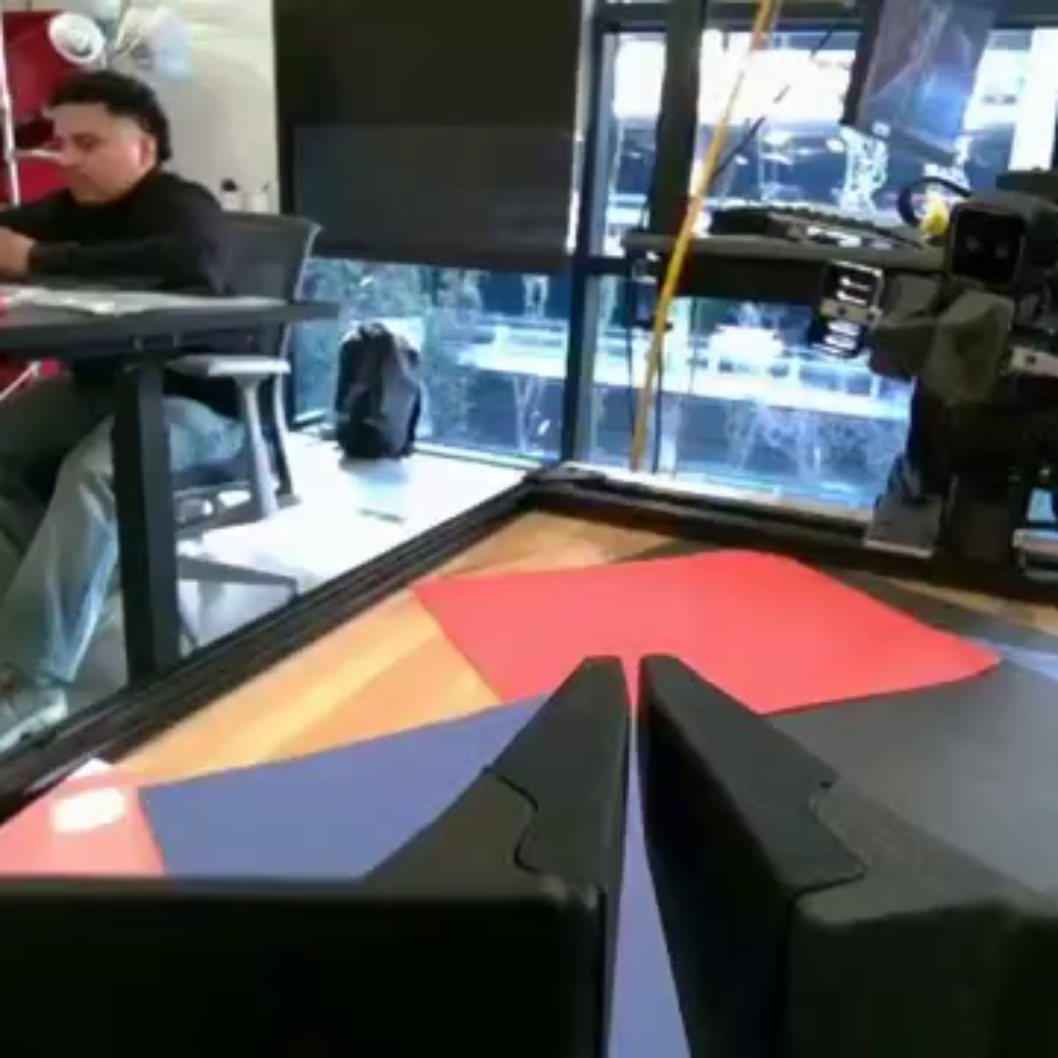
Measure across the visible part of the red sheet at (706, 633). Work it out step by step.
Actual span ~ 33.2 cm
Edge pixels: (448, 633), (944, 633)
Apparent span = 944 - 448 = 496 px
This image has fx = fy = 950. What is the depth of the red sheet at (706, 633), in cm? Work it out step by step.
Distance = focal length * actual span / apparent span = 950 * 33.2 / 496 = 63.6 cm
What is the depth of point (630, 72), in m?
3.39
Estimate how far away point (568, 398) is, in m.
3.61
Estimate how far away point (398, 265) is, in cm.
384.1
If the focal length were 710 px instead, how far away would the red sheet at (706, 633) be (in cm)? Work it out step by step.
Distance = focal length * actual span / apparent span = 710 * 33.2 / 496 = 47.5 cm
